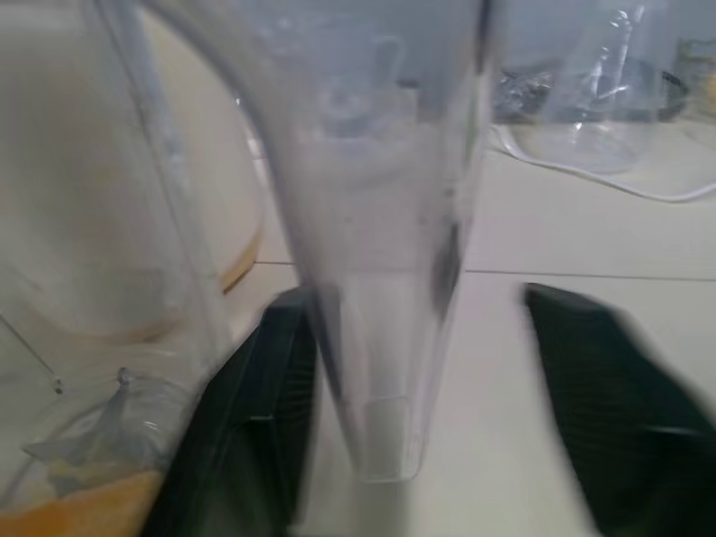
Question: The point at (233, 401) is how far from the camera?
(1) 10 cm
(2) 6 cm
Answer: 2

Question: Identify the one closer to the camera: the point at (303, 310) or the point at (379, 493).
(1) the point at (379, 493)
(2) the point at (303, 310)
Answer: 2

Question: Can you see whether the point at (279, 385) or the point at (621, 160) is farther from the camera?
(1) the point at (621, 160)
(2) the point at (279, 385)
Answer: 1

Question: how far away is the point at (297, 338) from the camera in this shot
(1) 7 cm
(2) 14 cm
Answer: 1

Question: Depth reading at the point at (609, 374)?
(1) 11 cm
(2) 7 cm
Answer: 2

Question: Please compute the straight-line distance between the point at (621, 160) and the point at (609, 374).
(1) 38 cm
(2) 115 cm
(3) 66 cm
(4) 199 cm
Answer: 1

